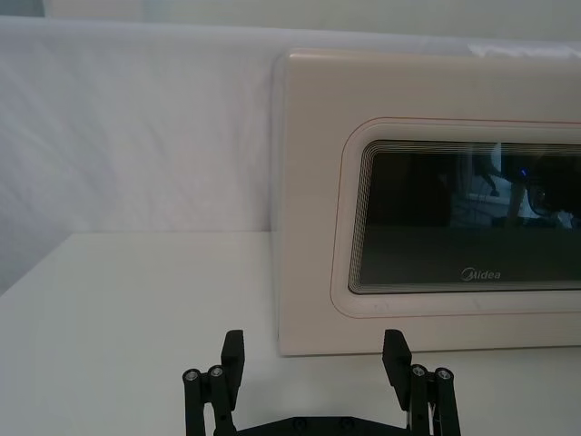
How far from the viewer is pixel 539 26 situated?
0.637m

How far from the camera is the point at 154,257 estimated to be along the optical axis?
493mm

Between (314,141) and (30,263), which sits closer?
(314,141)

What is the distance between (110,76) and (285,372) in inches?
16.80

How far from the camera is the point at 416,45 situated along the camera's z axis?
49.5 cm

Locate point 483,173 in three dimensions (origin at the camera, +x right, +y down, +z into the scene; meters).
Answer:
(0.137, -0.032, 0.259)

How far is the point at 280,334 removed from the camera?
0.994ft

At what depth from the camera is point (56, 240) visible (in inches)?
21.56

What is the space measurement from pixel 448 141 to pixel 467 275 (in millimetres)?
118

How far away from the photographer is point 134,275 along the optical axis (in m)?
0.448

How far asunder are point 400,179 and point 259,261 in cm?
28.9

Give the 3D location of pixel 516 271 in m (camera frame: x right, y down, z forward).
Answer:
(0.185, 0.045, 0.297)

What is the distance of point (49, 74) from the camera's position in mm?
459

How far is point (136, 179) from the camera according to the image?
0.532 m

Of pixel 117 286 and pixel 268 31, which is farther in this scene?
pixel 268 31

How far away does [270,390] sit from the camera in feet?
0.972

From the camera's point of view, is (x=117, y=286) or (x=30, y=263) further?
(x=30, y=263)

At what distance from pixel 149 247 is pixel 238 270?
0.465 feet

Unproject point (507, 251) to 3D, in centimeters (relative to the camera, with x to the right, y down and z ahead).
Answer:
(17.2, 2.7, 28.9)

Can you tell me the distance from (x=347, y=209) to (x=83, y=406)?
0.837ft

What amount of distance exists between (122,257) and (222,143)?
212 millimetres

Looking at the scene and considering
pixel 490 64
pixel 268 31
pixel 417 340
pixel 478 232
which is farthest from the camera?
pixel 268 31

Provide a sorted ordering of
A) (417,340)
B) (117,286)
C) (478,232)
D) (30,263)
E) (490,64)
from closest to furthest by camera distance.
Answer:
1. (490,64)
2. (478,232)
3. (417,340)
4. (117,286)
5. (30,263)
